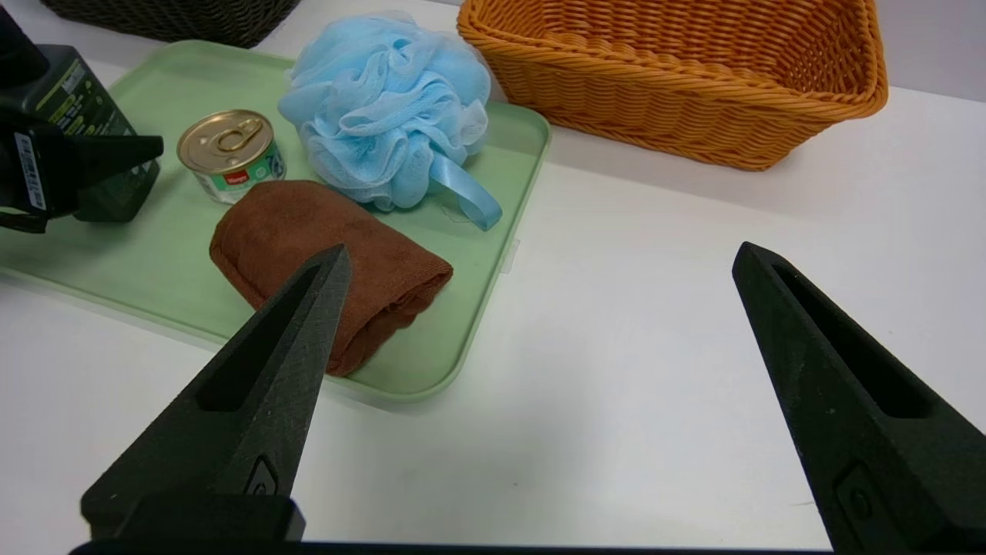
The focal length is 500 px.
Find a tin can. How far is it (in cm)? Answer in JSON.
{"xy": [230, 149], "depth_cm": 34.6}
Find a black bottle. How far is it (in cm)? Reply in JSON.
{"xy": [78, 101], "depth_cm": 30.7}
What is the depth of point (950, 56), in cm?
42.8
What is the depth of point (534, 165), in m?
0.390
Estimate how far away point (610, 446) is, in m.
0.271
